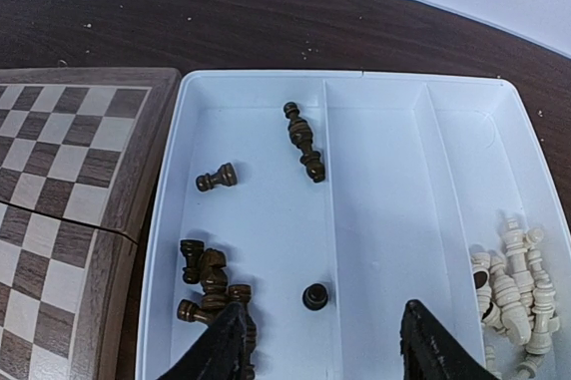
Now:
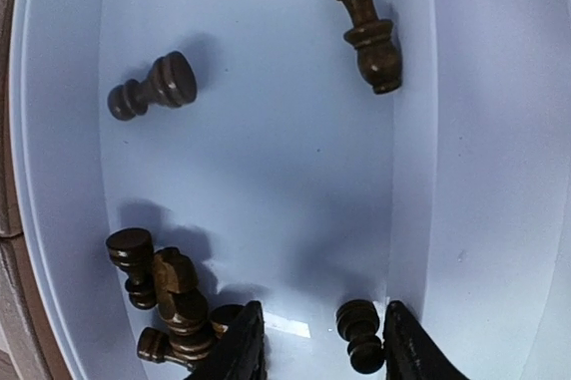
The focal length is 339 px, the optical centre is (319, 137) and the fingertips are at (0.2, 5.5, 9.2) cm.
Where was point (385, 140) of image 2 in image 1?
[321, 205]
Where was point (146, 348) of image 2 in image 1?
[183, 307]
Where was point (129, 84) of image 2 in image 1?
[207, 174]
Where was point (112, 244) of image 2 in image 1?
[183, 243]
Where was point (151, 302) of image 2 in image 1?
[195, 278]
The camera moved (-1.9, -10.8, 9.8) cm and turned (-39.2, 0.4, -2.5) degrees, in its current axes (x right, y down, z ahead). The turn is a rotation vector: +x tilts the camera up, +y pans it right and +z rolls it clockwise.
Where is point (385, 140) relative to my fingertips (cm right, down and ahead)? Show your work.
Same point in image 1: (321, 205)
Lens distortion: small
Without the rotation = (321, 205) rotated by (39.2, -0.4, 2.5) degrees = (321, -42)
Disparity in y = -42 - 140 = -182 px
Pixels from centre = -42 - 137 = -179 px
Depth = (focal length * move down - pixels from centre * move ahead) / disparity = (339 * (-10.8) - (-179) * 9.8) / (-182) = (-3661.2 - (-1754.2)) / (-182) = -1907 / (-182) = 10.5 cm
Right of the camera = (x - centre x) * depth / focal length = (385 - 319) * 10.5 / 339 = 2.0 cm
Down from the camera = (y - centre y) * depth / focal length = (140 - 137) * 10.5 / 339 = 0.1 cm
From the fingertips = (right, down, depth) - fingertips = (2.0, 0.1, 10.5) - (0.2, 5.5, 9.2) = (1.8, -5.4, 1.3) cm
Between the fingers? no
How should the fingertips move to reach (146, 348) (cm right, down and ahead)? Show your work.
Same point in image 1: (183, 307)
Lens distortion: significant, but it mostly cancels in the depth
Without the rotation = (183, 307) rotated by (39.2, -0.4, 2.5) degrees = (189, 56)
Disparity in y = 56 - 348 = -292 px
Pixels from centre = 56 - 137 = -81 px
Depth = (focal length * move down - pixels from centre * move ahead) / disparity = (339 * (-10.8) - (-81) * 9.8) / (-292) = (-3661.2 - (-793.8)) / (-292) = -2867.4 / (-292) = 9.8 cm
Right of the camera ~ -6.5 cm
Down from the camera ~ 7.9 cm
From the fingertips = (right, down, depth) - fingertips = (-6.5, 7.9, 9.8) - (0.2, 5.5, 9.2) = (-6.7, 2.4, 0.6) cm
Between the fingers? no
